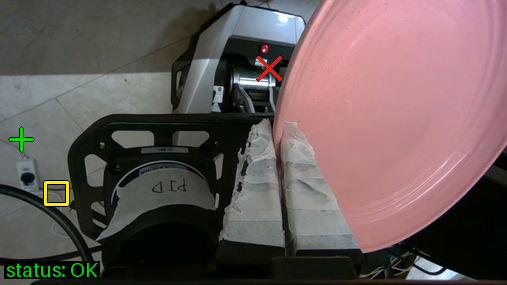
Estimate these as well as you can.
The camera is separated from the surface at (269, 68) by 94.1 cm.
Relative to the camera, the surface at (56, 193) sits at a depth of 108.7 cm.
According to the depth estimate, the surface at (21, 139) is 95.9 cm from the camera.
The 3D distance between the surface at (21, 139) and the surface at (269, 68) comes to 96.8 cm.
